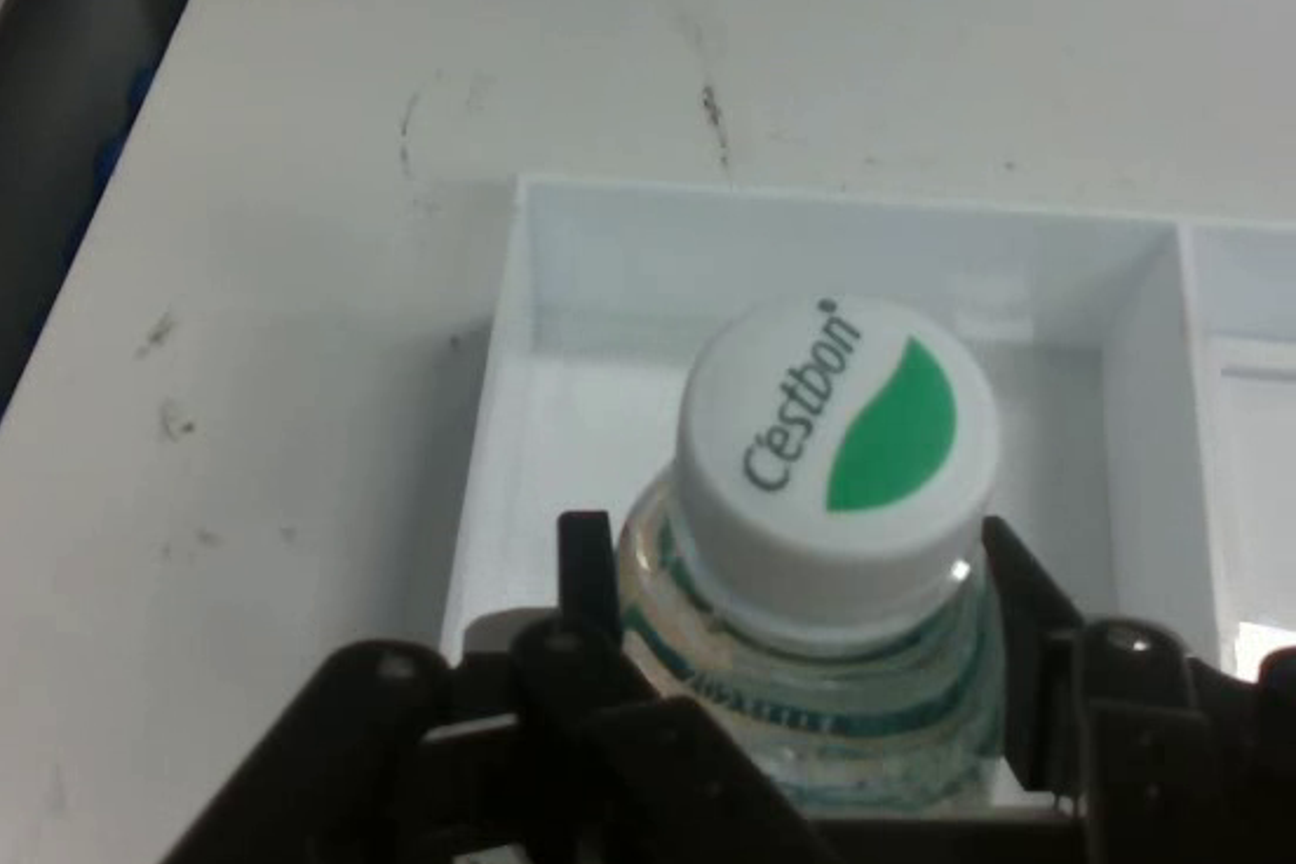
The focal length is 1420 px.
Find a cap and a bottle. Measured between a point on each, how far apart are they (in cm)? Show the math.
Cap: at (834, 470), depth: about 14.3 cm
Bottle: at (804, 571), depth: about 14.0 cm
Difference in the image plane: about 1.0 cm
Depth difference = 14.3 - 14.0 = 0.3 cm
Total distance = sqrt(difference in the image plane^2 + depth difference^2) = sqrt(1.0^2 + 0.3^2) = 1.0 cm
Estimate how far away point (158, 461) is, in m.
0.479
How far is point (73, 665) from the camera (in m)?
0.445
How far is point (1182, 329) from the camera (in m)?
0.404
